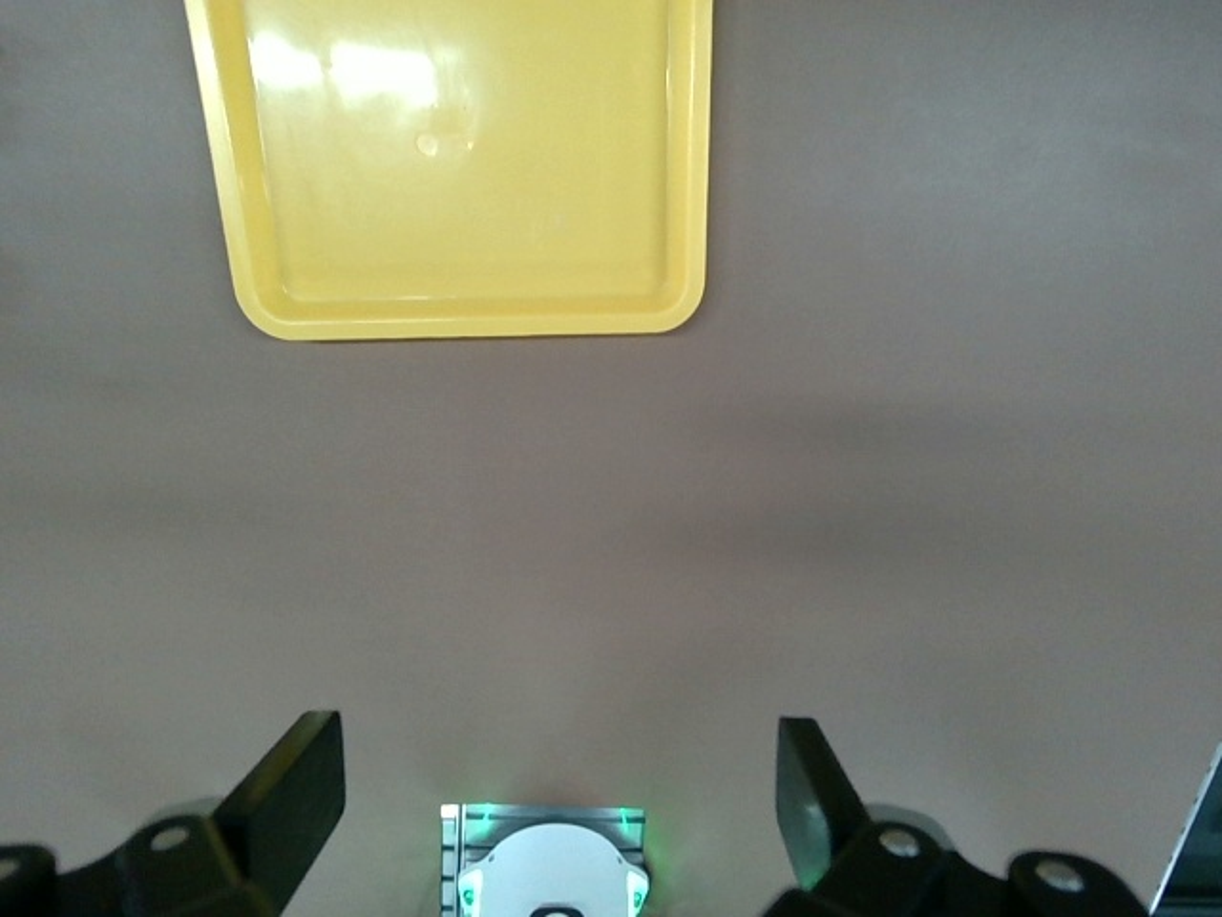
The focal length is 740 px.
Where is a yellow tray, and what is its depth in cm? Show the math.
Position in the image: (449, 306)
Edge pixels: (214, 170), (707, 170)
Size in the image = 707 - 214 = 493 px
Physical size ≈ 33.0 cm
Depth = focal length · physical size / size in the image = 740 · 33.0 / 493 = 49.5 cm
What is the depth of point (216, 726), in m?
0.66
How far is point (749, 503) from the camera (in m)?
0.62
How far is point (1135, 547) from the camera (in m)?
0.65
